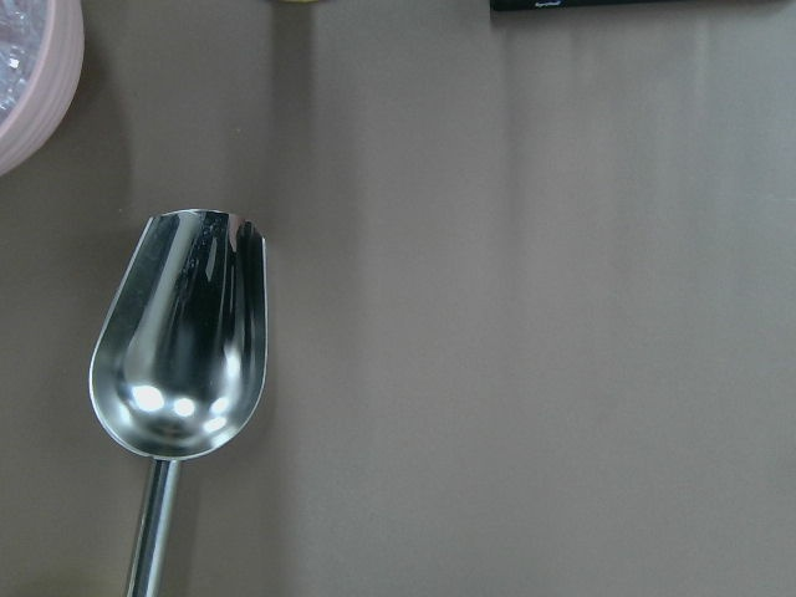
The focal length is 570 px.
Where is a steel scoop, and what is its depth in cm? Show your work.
Position in the image: (178, 361)
Edges: (90, 372), (241, 427)
Size in the image = sqrt((241 - 90)**2 + (427 - 372)**2) = 161 px
Actual size ~ 9.0 cm
Distance = focal length * actual size / size in the image = 570 * 9.0 / 161 = 31.9 cm
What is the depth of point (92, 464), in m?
0.364
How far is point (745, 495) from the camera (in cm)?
38.6
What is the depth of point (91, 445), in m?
0.364
